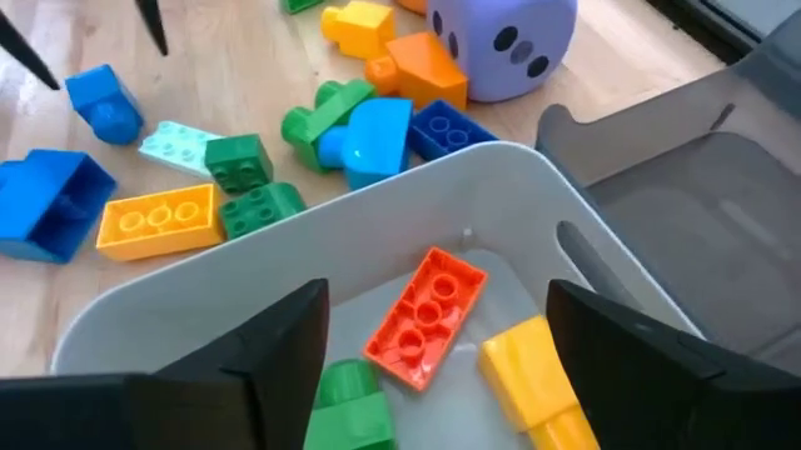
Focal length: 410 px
**Is the bin located at (526, 199) on the gripper's right or left side?**
Right.

**Advance the TCP 40 millimetres along its approach direction: would it remain short of the bin located at (526, 199)?**
Yes.

